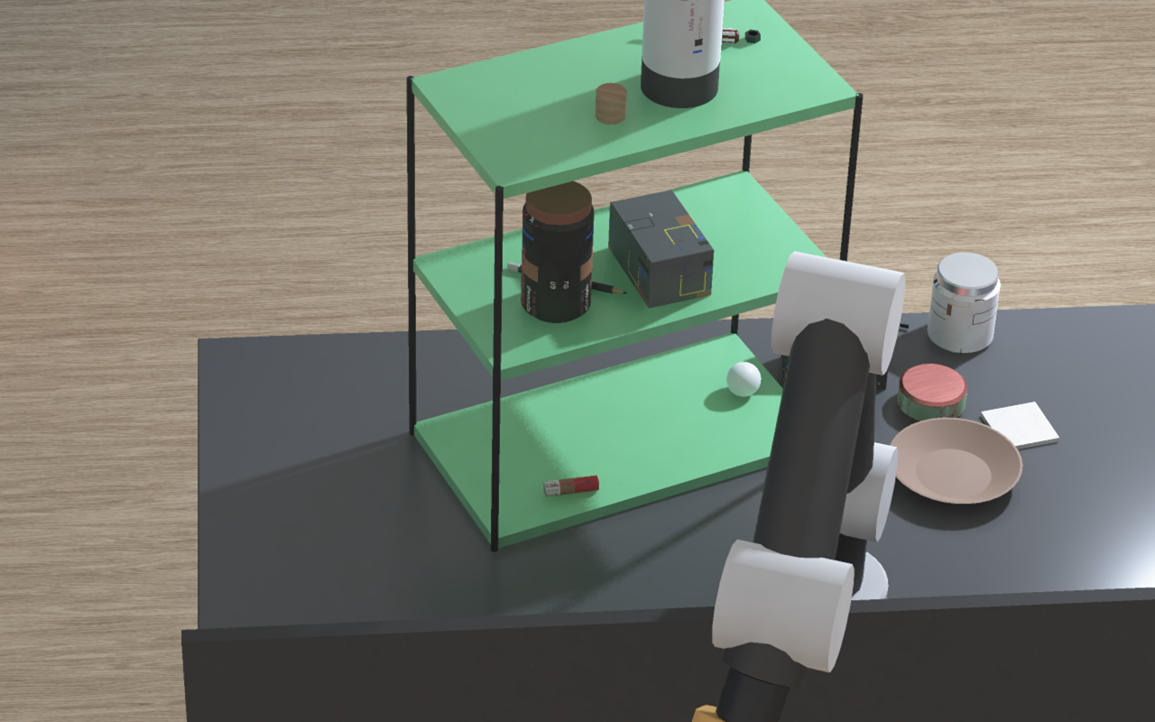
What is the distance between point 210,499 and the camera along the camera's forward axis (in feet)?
12.503

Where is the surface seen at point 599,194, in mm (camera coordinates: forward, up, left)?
(5451, 284, -38)

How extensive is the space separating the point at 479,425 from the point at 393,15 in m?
2.113

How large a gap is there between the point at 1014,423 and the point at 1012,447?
0.233ft

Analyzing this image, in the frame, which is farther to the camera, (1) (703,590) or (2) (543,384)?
(2) (543,384)

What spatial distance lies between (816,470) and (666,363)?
0.845 meters

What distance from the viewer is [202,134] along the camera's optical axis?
5.561 meters

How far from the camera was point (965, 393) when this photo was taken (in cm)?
396.0

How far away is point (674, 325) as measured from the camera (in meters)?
3.674

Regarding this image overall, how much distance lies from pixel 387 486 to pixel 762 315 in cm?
147.2

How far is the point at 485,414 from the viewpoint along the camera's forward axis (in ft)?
12.881

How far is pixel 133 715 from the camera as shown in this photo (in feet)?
14.533

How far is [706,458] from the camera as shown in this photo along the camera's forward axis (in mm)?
3870

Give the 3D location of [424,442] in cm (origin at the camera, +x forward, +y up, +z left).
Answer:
(388.7, -10.0, 18.6)

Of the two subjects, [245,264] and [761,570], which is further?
[245,264]

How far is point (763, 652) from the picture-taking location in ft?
10.236

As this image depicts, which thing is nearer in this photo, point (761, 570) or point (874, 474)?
point (761, 570)
